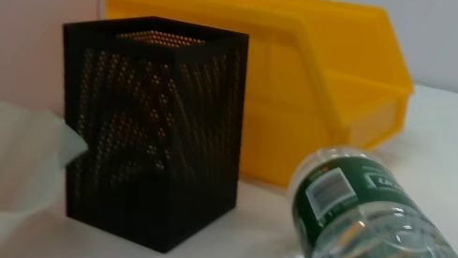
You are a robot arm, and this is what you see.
The width of the pen holder is 0.090 m.
Relative to the camera, the pen holder sits at a depth of 0.286 m.
Measured from the camera, the bottle is 0.222 m away.
